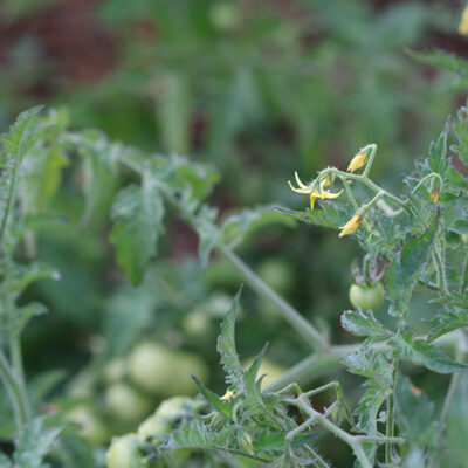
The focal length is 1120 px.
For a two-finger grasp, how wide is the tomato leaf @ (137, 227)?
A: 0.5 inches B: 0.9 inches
B: 0.9 inches
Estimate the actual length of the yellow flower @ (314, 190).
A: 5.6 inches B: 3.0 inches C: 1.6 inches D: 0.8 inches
D: 0.8 inches
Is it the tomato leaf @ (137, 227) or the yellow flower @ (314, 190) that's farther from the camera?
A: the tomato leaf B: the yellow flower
A: the tomato leaf
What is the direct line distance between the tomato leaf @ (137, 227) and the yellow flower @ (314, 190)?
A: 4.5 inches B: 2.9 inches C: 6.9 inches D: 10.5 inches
C: 6.9 inches
